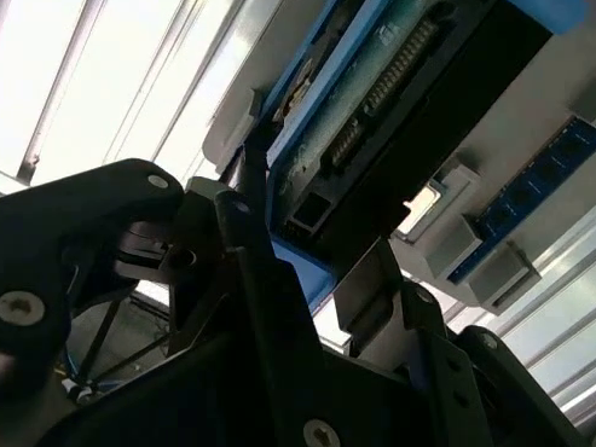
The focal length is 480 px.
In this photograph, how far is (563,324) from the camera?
33.9 centimetres

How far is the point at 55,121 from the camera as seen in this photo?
260 mm

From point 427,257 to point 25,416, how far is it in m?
0.260

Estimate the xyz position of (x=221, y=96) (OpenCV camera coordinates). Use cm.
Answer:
(-4.1, -6.8, 25.4)

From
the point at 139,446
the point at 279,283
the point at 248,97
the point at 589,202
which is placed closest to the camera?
the point at 139,446

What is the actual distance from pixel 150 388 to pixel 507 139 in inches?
9.54

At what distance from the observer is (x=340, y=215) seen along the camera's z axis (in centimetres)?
11.2

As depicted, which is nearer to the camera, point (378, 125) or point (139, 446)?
point (139, 446)

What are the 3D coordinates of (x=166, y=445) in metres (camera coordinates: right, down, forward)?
(-0.017, 0.029, 0.060)

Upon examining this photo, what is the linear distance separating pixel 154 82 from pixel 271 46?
66mm

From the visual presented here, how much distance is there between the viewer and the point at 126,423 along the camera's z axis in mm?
60

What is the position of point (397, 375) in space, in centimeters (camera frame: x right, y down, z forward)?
(1.9, 3.0, 9.4)

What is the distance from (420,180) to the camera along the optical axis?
0.108 metres

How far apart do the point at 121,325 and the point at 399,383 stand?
1.456 meters

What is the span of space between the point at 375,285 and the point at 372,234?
19 mm

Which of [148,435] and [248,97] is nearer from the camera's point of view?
[148,435]

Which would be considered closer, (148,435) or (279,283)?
(148,435)

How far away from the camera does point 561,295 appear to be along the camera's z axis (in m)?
0.326

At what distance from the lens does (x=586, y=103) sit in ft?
0.793

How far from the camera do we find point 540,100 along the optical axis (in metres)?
0.249

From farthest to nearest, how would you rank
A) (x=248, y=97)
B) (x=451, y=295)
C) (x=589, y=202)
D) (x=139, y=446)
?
(x=451, y=295), (x=589, y=202), (x=248, y=97), (x=139, y=446)

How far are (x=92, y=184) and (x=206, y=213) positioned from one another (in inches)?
1.03

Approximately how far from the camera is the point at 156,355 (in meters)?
1.477
